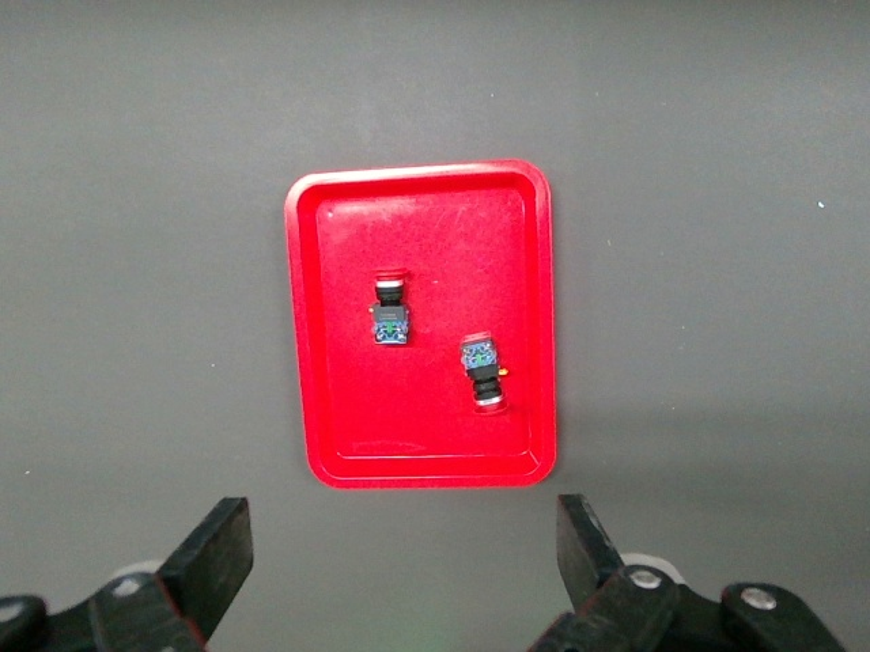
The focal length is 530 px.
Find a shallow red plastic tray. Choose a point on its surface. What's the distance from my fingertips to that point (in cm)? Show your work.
Where the fingertips would meet: at (406, 530), depth ≈ 16.4 cm
Shallow red plastic tray: at (394, 420), depth ≈ 57.7 cm
Forward = object depth - fingertip depth = 57.7 - 16.4 = 41.3 cm
Right of the fingertips ≈ -3.8 cm
Down from the fingertips ≈ 3.5 cm
Straight-line distance = √(forward² + right² + down²) = √(41.3² + (-3.8)² + 3.5²) = 41.6 cm
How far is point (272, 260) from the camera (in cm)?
56.1
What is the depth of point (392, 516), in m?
0.592
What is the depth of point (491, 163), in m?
0.509
